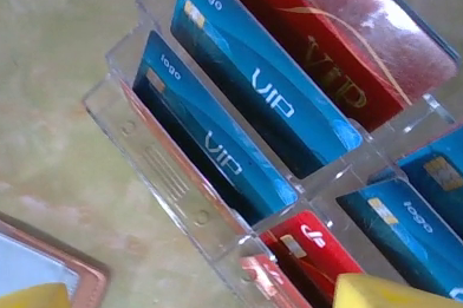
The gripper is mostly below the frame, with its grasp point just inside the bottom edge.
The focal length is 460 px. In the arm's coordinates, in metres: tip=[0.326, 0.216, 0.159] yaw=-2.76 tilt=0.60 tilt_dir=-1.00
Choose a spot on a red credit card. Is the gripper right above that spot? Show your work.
Red credit card: pixel (364, 47)
Where the gripper would land: (239, 235)
Gap right in the image ≈ 0.046 m
Gap up in the image ≈ 0.063 m
Image right, in the arm's axes = (cos(yaw), sin(yaw)) = (cos(-2.76), sin(-2.76)) = (-0.928, -0.372)
Image up, in the arm's axes = (-sin(yaw), cos(yaw)) = (0.372, -0.928)
Move = gap right × image right + gap up × image up = 0.046 × (-0.928, -0.372) + 0.063 × (0.372, -0.928) = (-0.019, -0.076) m
New position = tip + move = (0.326, 0.216) + (-0.019, -0.076) = (0.307, 0.140) m
Length of the move = √((-0.019)² + (-0.076)²) = 0.078 m
Lined up (within 0.02 m)? 0.078 ≥ 0.02, so no
